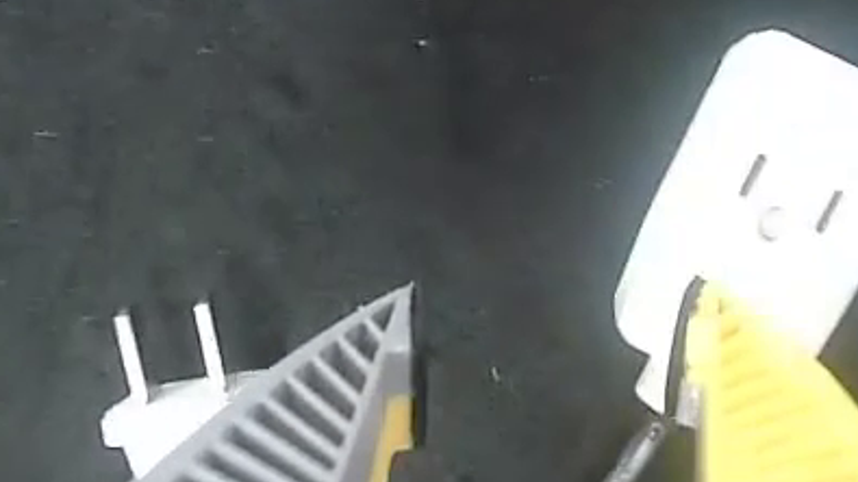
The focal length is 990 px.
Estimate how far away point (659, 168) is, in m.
0.163
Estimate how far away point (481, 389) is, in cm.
16.5
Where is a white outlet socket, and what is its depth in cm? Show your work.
Pixel: (787, 183)
Opposite edges: (657, 189), (857, 289)
Span in pixels = sqrt((857 - 657)^2 + (289 - 189)^2) = 224 px
Physical span: about 3.6 cm
Distance from the camera = focal length * physical span / span in pixels = 990 * 3.6 / 224 = 15.9 cm
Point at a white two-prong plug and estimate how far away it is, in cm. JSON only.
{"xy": [159, 391], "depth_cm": 16.7}
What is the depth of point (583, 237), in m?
0.164
